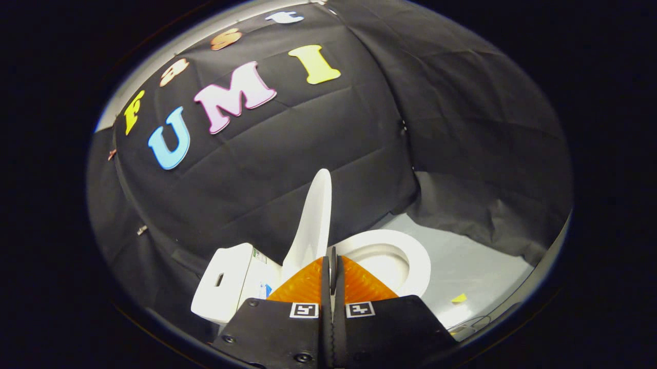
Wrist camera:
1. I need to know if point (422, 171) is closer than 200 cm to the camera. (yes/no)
yes
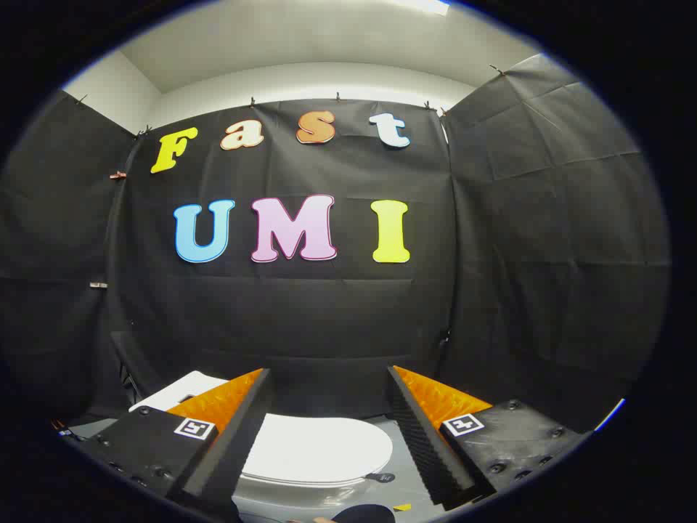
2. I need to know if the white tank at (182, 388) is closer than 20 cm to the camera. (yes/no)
no
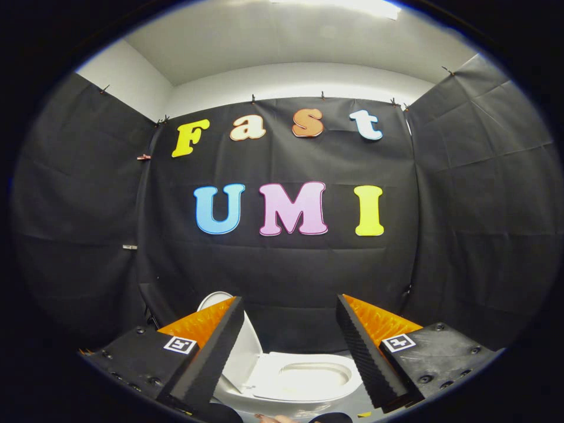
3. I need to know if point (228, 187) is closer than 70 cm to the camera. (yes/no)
no
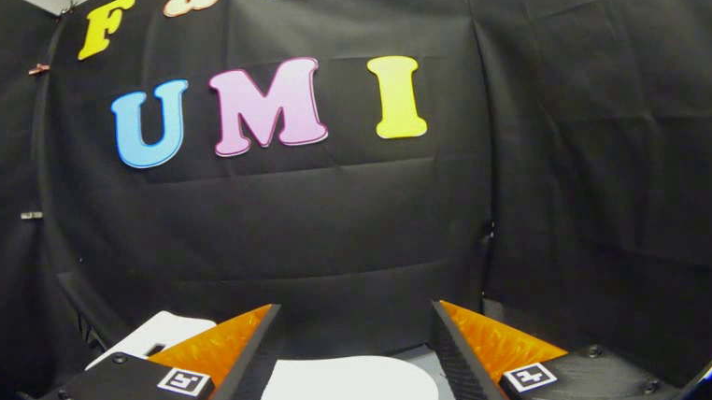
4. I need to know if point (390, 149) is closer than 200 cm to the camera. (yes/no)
yes
